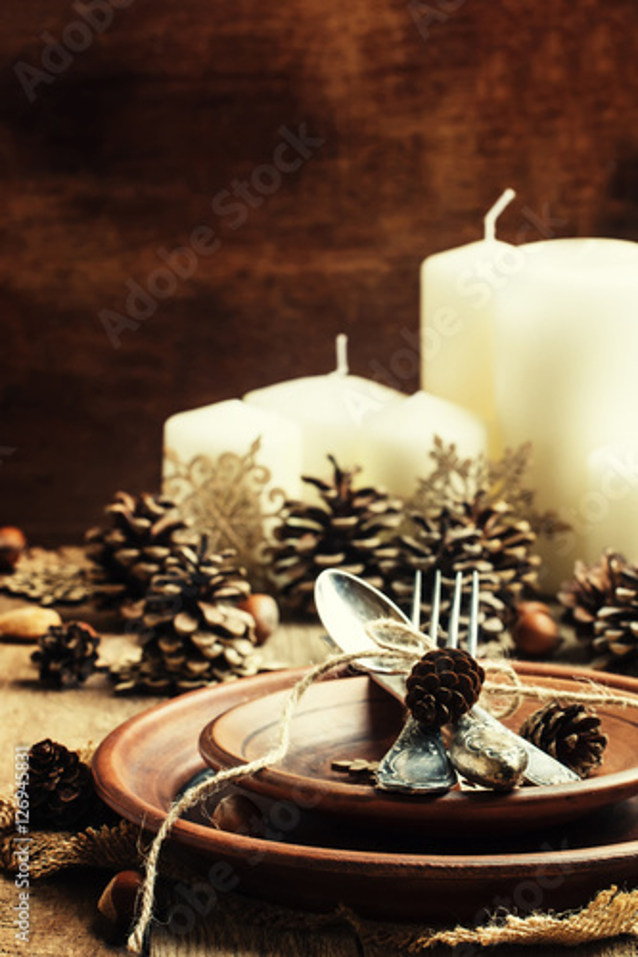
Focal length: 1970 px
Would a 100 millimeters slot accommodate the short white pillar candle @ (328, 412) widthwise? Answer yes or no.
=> yes
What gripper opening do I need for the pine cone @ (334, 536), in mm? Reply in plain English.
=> The pine cone @ (334, 536): about 54 millimeters.
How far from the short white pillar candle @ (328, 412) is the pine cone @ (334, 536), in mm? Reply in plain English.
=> Somewhere around 79 millimeters.
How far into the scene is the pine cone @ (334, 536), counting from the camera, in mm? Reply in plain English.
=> Depth: 823 millimeters.
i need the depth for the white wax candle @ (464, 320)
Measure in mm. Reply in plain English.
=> 876 millimeters or so.
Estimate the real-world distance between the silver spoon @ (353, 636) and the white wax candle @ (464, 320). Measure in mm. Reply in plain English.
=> ~322 millimeters
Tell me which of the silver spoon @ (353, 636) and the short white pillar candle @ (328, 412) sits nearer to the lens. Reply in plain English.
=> The closer one is the silver spoon.
